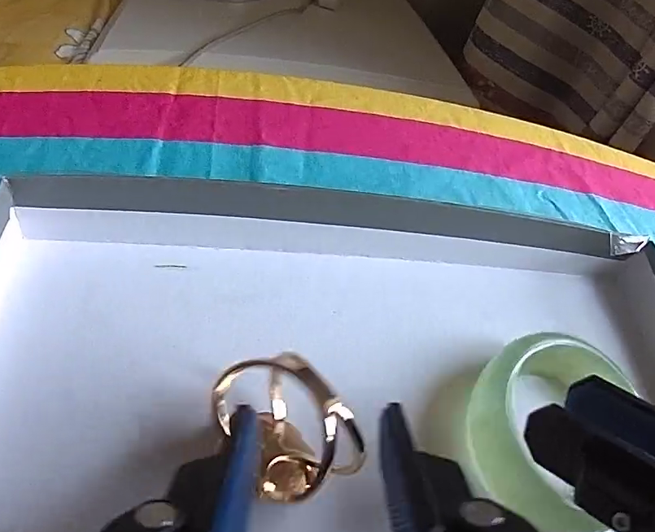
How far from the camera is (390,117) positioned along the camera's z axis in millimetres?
285

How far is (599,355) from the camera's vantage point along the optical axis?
173 millimetres

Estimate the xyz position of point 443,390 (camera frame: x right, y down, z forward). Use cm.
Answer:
(4.1, 4.4, 17.2)

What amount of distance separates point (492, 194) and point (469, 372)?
11.9cm

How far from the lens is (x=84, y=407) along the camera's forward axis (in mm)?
136

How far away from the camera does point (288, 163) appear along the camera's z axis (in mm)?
236

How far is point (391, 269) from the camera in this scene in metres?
0.202

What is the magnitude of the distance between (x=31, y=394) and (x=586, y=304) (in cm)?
23.6

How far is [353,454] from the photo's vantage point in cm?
14.8

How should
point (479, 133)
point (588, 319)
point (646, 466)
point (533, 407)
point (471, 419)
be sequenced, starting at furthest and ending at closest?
point (479, 133)
point (588, 319)
point (533, 407)
point (471, 419)
point (646, 466)

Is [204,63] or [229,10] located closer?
[204,63]

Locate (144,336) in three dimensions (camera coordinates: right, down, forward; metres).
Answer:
(-0.061, 0.023, 0.158)

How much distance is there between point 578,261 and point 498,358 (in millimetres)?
98

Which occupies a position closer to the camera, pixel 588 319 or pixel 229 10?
pixel 588 319

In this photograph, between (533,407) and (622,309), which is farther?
(622,309)

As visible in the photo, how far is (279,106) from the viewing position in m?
0.267

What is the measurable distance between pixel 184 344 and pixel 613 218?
269mm

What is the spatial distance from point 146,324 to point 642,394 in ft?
0.700

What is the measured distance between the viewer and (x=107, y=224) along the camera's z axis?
172 mm

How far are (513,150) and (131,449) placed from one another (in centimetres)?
27.6

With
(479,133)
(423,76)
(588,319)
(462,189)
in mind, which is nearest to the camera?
(588,319)

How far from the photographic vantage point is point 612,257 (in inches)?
8.91

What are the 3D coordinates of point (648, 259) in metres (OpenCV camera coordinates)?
(0.164, -0.006, 0.218)
